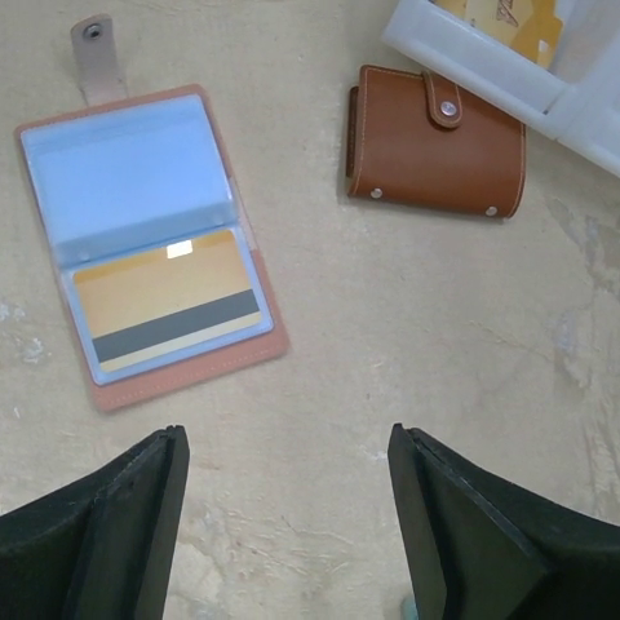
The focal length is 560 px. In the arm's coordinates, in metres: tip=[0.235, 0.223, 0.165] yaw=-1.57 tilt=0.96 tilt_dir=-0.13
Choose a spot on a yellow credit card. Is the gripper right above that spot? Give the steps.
Yellow credit card: at (167, 297)
Going straight down, the gripper lands at: (231, 445)
Error right in the image ≈ -0.036 m
Error up in the image ≈ 0.074 m
Image right, in the arm's axes = (cos(yaw), sin(yaw)) = (cos(-1.57), sin(-1.57)) = (0.001, -1.000)
Image up, in the arm's axes = (-sin(yaw), cos(yaw)) = (1.000, 0.001)
Move = error right × image right + error up × image up = -0.036 × (0.001, -1.000) + 0.074 × (1.000, 0.001) = (0.074, 0.036) m
Goal = tip + move = (0.235, 0.223) + (0.074, 0.036) = (0.309, 0.259) m
Distance to move = √(0.074² + 0.036²) = 0.082 m
Lined up (within 0.02 m)? 0.082 ≥ 0.02, so no
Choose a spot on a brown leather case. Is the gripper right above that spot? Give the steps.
Brown leather case: at (437, 147)
Going straight down, the gripper lands at: (231, 445)
Error right in the image ≈ 0.112 m
Error up in the image ≈ 0.167 m
Image right, in the arm's axes = (cos(yaw), sin(yaw)) = (cos(-1.57), sin(-1.57)) = (0.001, -1.000)
Image up, in the arm's axes = (-sin(yaw), cos(yaw)) = (1.000, 0.001)
Move = error right × image right + error up × image up = 0.112 × (0.001, -1.000) + 0.167 × (1.000, 0.001) = (0.167, -0.112) m
Goal = tip + move = (0.235, 0.223) + (0.167, -0.112) = (0.402, 0.111) m
Distance to move = √(0.167² + (-0.112)²) = 0.201 m
Lined up (within 0.02 m)? 0.201 ≥ 0.02, so no
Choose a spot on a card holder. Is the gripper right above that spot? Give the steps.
Card holder: at (155, 252)
Going straight down, the gripper lands at: (231, 445)
Error right in the image ≈ -0.043 m
Error up in the image ≈ 0.098 m
Image right, in the arm's axes = (cos(yaw), sin(yaw)) = (cos(-1.57), sin(-1.57)) = (0.001, -1.000)
Image up, in the arm's axes = (-sin(yaw), cos(yaw)) = (1.000, 0.001)
Move = error right × image right + error up × image up = -0.043 × (0.001, -1.000) + 0.098 × (1.000, 0.001) = (0.098, 0.043) m
Goal = tip + move = (0.235, 0.223) + (0.098, 0.043) = (0.333, 0.266) m
Distance to move = √(0.098² + 0.043²) = 0.107 m
Lined up (within 0.02 m)? 0.107 ≥ 0.02, so no
